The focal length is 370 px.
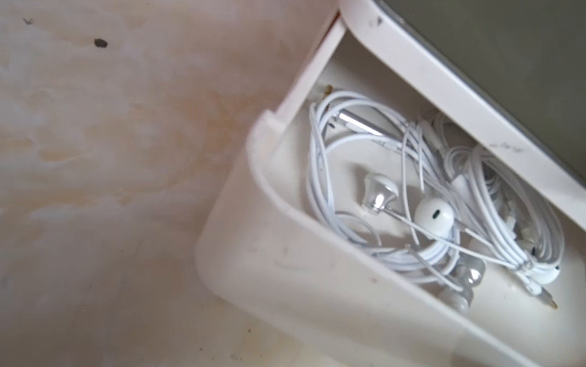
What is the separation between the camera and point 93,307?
17.3 centimetres

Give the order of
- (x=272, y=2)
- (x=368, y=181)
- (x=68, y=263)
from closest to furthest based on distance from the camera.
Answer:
(x=368, y=181) → (x=68, y=263) → (x=272, y=2)

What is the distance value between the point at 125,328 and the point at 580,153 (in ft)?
0.603

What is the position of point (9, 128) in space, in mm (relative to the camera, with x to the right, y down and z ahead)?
(-127, -23, 195)

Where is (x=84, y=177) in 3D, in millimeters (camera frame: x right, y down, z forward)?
(-97, -2, 197)

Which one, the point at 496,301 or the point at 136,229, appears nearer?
the point at 496,301

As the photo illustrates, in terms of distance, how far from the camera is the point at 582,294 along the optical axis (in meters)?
0.177

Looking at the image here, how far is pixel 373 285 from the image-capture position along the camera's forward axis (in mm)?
78

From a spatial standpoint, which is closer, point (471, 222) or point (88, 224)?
point (471, 222)

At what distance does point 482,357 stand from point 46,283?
0.171 m

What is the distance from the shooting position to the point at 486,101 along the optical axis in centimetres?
9.6

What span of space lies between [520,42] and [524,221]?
115 millimetres

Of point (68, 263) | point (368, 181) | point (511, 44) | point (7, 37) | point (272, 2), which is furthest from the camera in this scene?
point (272, 2)

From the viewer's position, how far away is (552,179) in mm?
101

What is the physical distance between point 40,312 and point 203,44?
0.568 feet

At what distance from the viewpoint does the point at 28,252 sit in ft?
0.572

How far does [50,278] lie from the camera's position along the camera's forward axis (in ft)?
0.567

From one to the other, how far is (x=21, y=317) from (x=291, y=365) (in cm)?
11.4

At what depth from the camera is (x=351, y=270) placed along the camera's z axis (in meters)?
0.077

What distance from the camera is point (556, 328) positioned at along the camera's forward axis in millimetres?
162

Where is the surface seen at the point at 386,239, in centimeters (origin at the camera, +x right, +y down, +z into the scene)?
(3.8, 2.1, 14.4)

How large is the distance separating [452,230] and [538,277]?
0.183 ft
